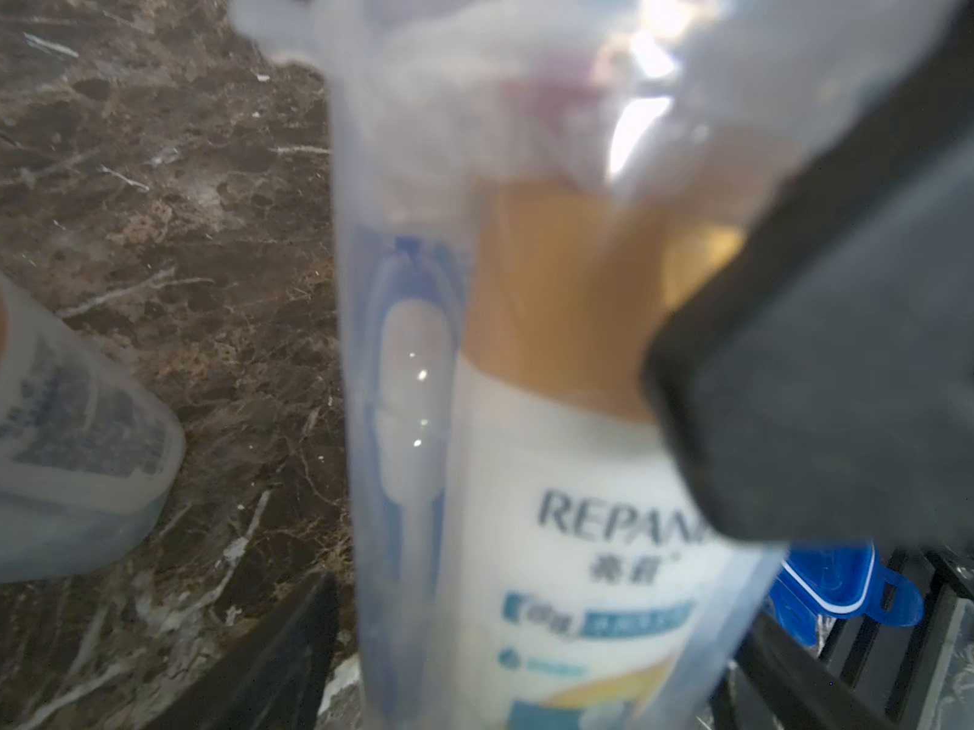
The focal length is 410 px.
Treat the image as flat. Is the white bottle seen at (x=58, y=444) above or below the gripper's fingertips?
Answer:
The white bottle seen at (x=58, y=444) appears above the gripper's fingertips in the image.
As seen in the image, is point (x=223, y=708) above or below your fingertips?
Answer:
In the image, point (x=223, y=708) is below the fingertips.
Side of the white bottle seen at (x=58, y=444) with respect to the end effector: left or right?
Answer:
The answer is left.
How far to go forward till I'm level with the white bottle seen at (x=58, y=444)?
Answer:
Close to 24 millimeters.
